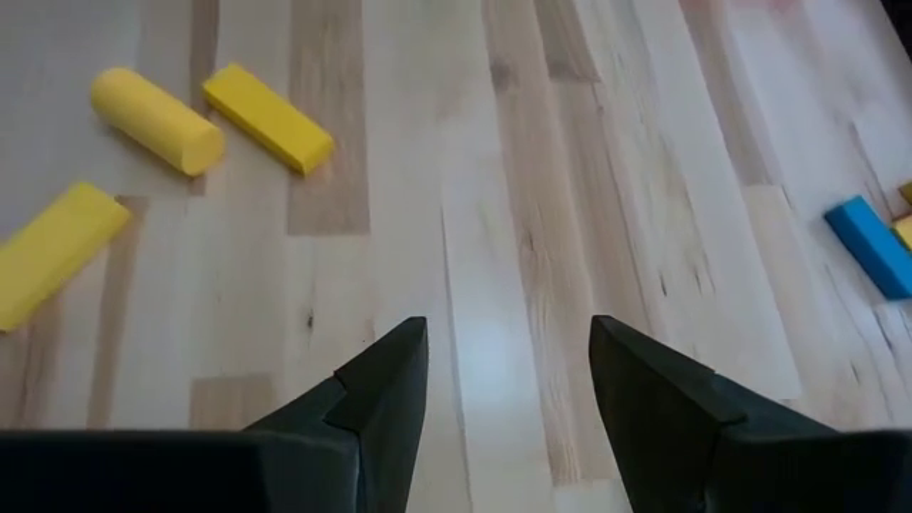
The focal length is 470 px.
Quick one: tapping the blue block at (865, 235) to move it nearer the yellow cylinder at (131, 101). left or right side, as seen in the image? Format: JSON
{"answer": "right"}

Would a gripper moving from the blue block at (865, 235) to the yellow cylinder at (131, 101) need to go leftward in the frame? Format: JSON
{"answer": "yes"}

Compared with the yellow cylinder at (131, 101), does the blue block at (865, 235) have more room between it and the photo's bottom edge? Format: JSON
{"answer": "no"}

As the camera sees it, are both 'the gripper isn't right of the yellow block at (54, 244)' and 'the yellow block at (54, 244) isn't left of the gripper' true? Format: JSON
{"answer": "no"}

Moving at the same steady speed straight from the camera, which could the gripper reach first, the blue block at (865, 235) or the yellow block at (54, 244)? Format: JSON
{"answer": "the yellow block"}

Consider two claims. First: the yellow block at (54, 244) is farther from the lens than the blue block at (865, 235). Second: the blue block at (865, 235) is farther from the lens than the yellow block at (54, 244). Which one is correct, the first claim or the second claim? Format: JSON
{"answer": "the second claim"}

